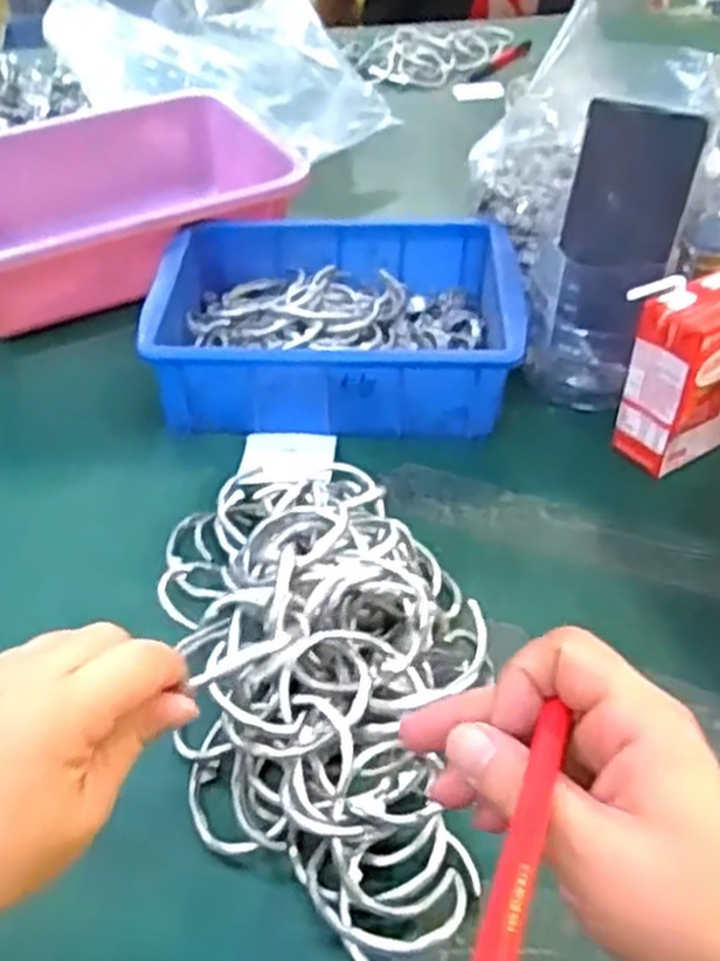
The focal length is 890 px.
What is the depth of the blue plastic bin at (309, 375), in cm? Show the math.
Endpoints: (136, 325), (528, 323)
Physical size ≈ 27.9 cm
Apparent size = sqrt((528 - 136)^2 + (325 - 323)^2) = 392 px
Depth = focal length * physical size / apparent size = 890 * 27.9 / 392 = 63.3 cm
